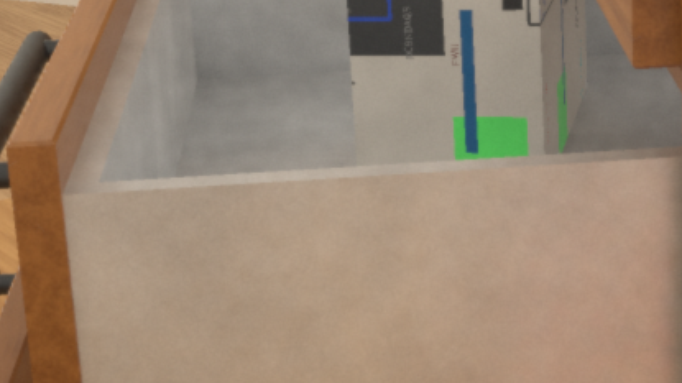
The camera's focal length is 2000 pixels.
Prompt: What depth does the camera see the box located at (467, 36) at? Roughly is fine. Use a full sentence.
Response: Along the camera's viewing axis, the box located at (467, 36) is 64 centimeters out.

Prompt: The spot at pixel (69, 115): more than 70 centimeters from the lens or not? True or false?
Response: false

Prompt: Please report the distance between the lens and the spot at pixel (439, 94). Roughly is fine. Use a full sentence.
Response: Relative to the camera, the spot at pixel (439, 94) sits at a depth of 65 centimeters.

